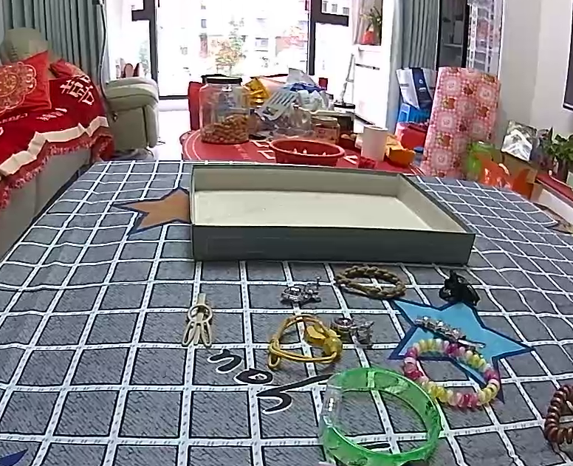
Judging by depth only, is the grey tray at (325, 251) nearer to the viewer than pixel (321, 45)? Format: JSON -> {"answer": true}
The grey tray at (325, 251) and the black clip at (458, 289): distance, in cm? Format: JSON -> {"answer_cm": 12.7}
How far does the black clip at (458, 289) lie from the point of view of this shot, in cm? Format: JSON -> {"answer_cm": 38.3}
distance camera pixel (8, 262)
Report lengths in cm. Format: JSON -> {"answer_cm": 37.8}
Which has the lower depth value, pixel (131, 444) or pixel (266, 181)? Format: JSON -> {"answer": "pixel (131, 444)"}
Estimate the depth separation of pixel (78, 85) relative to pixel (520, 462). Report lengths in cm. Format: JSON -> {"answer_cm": 188.3}
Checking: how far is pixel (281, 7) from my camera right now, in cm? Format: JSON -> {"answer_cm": 448.3}
